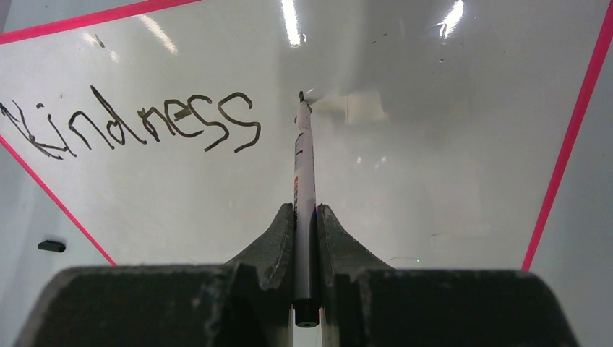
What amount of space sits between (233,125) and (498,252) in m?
0.23

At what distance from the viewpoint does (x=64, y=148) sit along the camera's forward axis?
0.817 feet

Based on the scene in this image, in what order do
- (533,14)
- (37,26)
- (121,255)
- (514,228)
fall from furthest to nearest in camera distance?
(121,255) → (514,228) → (37,26) → (533,14)

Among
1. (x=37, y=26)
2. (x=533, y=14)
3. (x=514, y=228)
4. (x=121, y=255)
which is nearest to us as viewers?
(x=533, y=14)

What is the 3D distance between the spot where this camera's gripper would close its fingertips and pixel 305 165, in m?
0.03

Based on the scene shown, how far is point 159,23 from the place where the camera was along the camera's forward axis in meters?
0.18

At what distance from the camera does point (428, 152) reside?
0.20 m

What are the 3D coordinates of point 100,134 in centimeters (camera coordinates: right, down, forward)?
(-15.8, -3.1, 23.4)

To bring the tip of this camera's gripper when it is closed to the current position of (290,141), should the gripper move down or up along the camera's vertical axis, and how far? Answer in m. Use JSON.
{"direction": "up", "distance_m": 0.040}

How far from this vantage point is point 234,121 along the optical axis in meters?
0.21

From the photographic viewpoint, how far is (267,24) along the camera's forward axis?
0.17 metres

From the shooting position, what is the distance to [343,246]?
0.09m

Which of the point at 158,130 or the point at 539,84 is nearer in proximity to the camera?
the point at 539,84

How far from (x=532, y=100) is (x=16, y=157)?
386 mm

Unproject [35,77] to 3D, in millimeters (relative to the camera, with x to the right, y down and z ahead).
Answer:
(-189, -67, 212)

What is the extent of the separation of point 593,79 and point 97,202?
37.4 centimetres

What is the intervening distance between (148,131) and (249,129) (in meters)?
0.08

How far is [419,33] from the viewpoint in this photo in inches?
6.35

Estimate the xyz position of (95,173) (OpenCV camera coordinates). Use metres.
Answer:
(-0.181, -0.001, 0.262)

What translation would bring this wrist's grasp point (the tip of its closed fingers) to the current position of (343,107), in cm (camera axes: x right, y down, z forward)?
(2.2, -5.9, 4.3)

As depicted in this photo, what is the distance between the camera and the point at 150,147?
0.769ft

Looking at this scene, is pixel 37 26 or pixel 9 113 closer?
pixel 37 26

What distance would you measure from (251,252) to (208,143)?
0.503 ft

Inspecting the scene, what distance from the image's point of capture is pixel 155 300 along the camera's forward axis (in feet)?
0.11

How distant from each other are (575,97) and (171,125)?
0.817 feet

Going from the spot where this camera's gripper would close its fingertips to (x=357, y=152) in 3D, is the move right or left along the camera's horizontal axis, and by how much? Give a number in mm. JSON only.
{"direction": "right", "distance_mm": 33}

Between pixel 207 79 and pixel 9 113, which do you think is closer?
pixel 207 79
